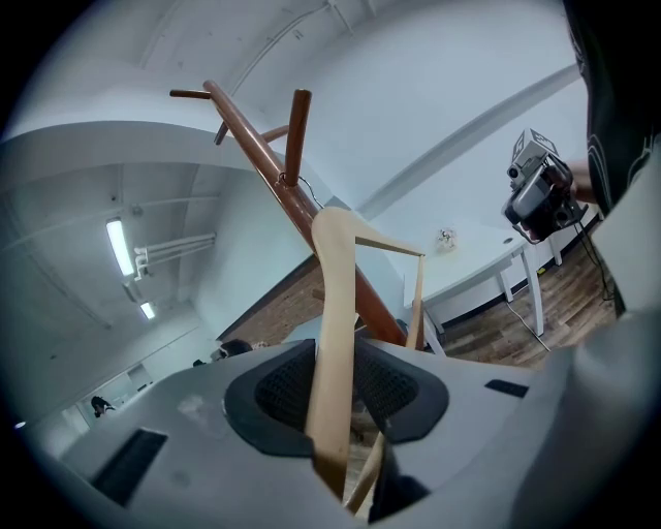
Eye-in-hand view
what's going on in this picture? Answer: a gripper is holding a pale wooden hanger-like piece in front of a brown wooden stand with pegs, in a white room with a table and someone holding a device on the right.
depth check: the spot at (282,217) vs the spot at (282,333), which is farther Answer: the spot at (282,333)
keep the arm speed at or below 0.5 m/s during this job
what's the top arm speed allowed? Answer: 0.5 m/s
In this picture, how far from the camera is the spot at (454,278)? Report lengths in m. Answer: about 0.73 m
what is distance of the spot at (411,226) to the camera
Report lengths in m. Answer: about 1.17 m
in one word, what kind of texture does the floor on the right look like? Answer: wood
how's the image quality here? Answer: it's a wide fisheye view with dark corners and a slightly soft, hazy look.
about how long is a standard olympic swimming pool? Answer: 50 metres
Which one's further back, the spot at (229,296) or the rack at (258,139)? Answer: the spot at (229,296)
